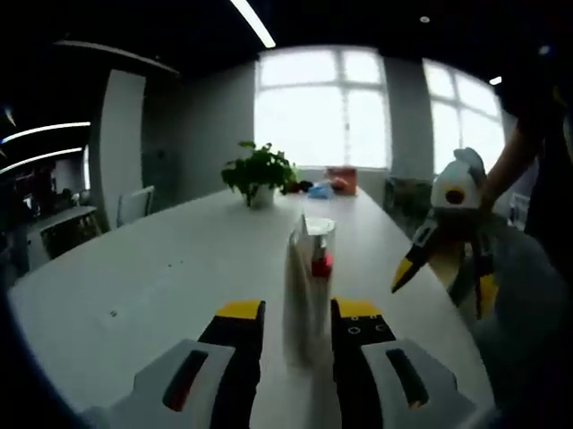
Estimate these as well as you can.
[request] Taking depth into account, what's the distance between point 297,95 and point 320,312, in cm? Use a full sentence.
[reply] The direct distance between point 297,95 and point 320,312 works out to 258 centimetres.
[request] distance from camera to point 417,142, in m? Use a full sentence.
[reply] The camera sees point 417,142 at a depth of 1.97 metres.
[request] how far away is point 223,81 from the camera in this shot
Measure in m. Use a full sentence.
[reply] The camera sees point 223,81 at a depth of 2.21 metres.
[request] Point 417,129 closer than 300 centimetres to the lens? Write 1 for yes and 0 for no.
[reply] 1
